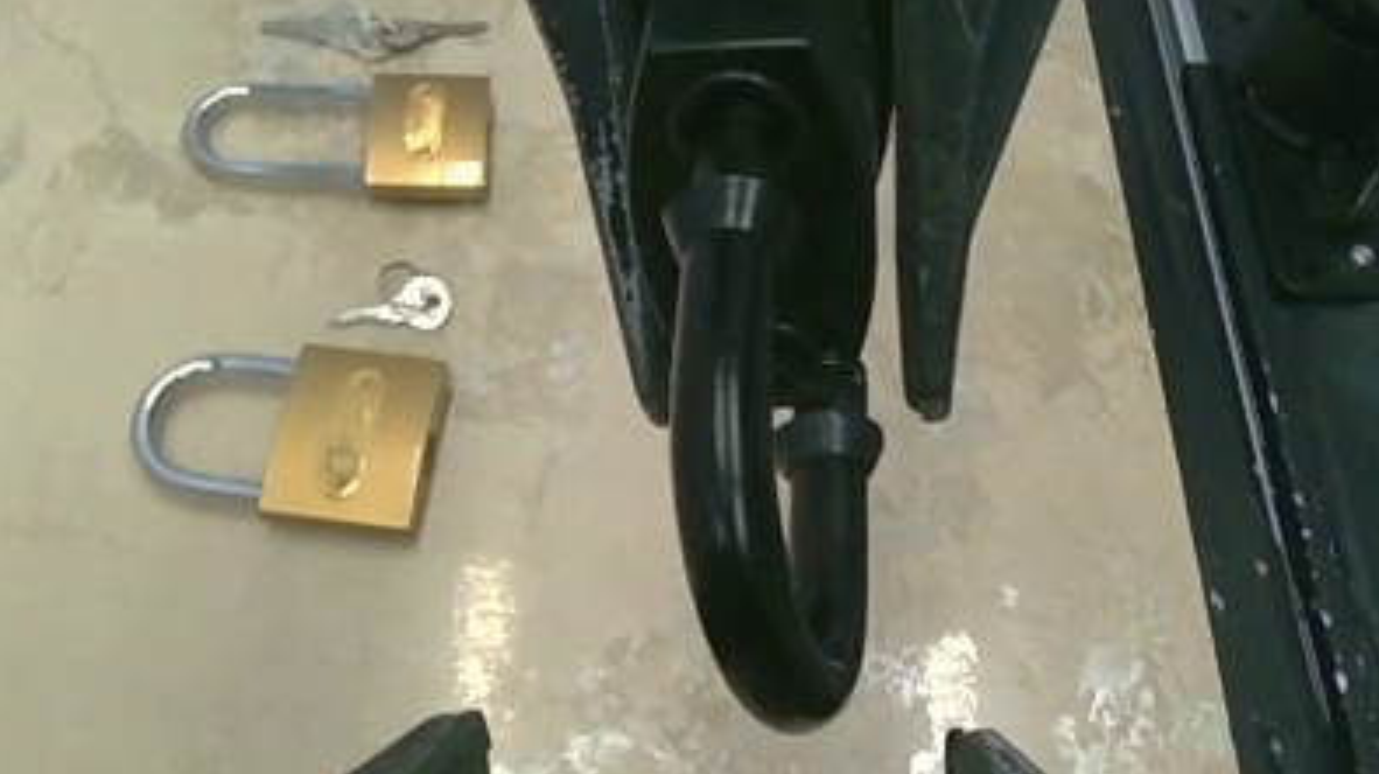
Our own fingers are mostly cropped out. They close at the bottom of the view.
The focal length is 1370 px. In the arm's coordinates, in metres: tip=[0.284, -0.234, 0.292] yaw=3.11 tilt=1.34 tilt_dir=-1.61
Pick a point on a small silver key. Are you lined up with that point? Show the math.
Small silver key: pixel (421, 299)
Going straight down, the gripper lands at: (713, 761)
Error right in the picture ≈ -0.109 m
Error up in the picture ≈ 0.266 m
Picture right, in the arm's axes = (cos(yaw), sin(yaw)) = (cos(3.11), sin(3.11)) = (-1.000, 0.032)
Picture up, in the arm's axes = (-sin(yaw), cos(yaw)) = (-0.032, -1.000)
Move = error right × picture right + error up × picture up = -0.109 × (-1.000, 0.032) + 0.266 × (-0.032, -1.000) = (0.100, -0.269) m
Goal = tip + move = (0.284, -0.234) + (0.100, -0.269) = (0.384, -0.503) m
Length of the move = √(0.100² + (-0.269)²) = 0.287 m
Lined up (within 0.02 m)? 0.287 ≥ 0.02, so no
